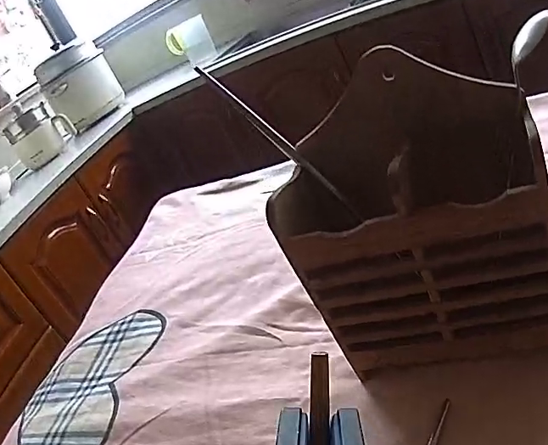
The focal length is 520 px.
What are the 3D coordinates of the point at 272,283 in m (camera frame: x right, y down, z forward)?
(-0.001, 0.055, 0.474)

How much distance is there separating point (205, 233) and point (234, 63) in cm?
95.3

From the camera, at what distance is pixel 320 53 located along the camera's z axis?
1.384 metres

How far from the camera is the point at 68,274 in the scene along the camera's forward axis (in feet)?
4.295

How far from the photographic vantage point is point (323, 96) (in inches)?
57.13

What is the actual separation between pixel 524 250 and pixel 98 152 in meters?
1.439

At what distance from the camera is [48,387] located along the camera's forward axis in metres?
0.511

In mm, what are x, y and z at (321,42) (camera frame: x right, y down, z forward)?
(123, -490, 1361)

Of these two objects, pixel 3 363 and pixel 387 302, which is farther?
pixel 3 363

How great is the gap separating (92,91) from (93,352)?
143.1 cm

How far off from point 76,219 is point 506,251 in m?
1.311

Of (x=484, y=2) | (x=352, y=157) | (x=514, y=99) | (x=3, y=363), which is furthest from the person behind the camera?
(x=484, y=2)

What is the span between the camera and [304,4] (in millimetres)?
1815

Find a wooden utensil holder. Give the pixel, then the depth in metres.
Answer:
(437, 275), 0.269 metres

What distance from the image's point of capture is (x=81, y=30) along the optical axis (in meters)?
2.378

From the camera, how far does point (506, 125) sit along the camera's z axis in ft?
0.877

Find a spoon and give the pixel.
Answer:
(528, 31)

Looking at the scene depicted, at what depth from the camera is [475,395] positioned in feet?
0.907

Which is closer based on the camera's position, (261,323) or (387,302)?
(387,302)
